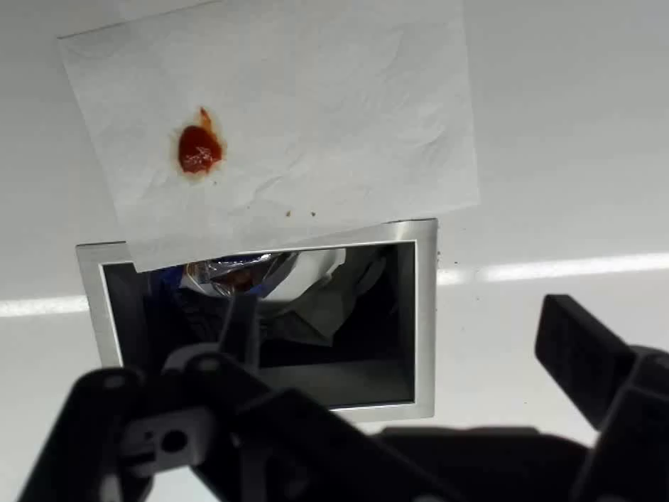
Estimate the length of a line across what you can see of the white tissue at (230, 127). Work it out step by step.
True size ≈ 27.7 cm
Opposite edges: (97, 153), (467, 81)
Apparent size = √((467 - 97)² + (153 - 81)²) = 377 px
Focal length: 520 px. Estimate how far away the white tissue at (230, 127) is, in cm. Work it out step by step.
Distance from the camera = focal length · true size / apparent size = 520 · 27.7 / 377 = 38.2 cm
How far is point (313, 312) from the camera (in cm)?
65.7
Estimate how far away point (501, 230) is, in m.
0.41
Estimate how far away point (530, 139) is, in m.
0.39
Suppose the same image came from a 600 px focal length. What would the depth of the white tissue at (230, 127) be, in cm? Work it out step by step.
Distance from the camera = focal length · true size / apparent size = 600 · 27.7 / 377 = 44.1 cm
